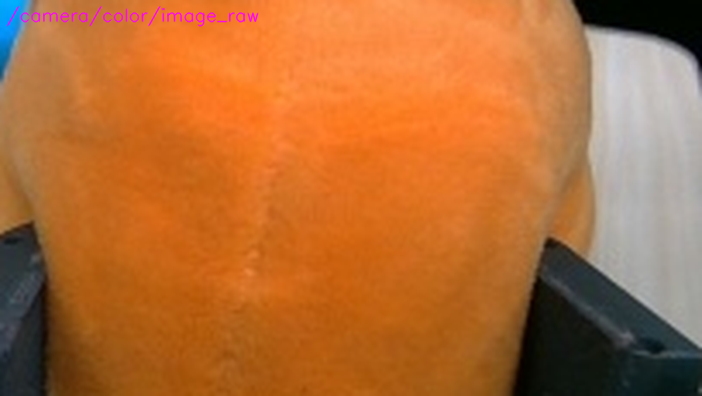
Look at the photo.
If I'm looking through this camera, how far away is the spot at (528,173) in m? about 0.08 m
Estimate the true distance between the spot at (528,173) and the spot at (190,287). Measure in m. about 0.04 m
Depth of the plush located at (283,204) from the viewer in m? about 0.07 m
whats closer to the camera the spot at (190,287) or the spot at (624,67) the spot at (190,287)
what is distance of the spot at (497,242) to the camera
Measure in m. about 0.08 m
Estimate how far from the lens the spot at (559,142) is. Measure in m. about 0.08 m
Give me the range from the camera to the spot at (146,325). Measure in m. about 0.07 m
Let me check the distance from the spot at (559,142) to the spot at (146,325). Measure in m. about 0.05 m
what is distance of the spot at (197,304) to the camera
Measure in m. about 0.07 m
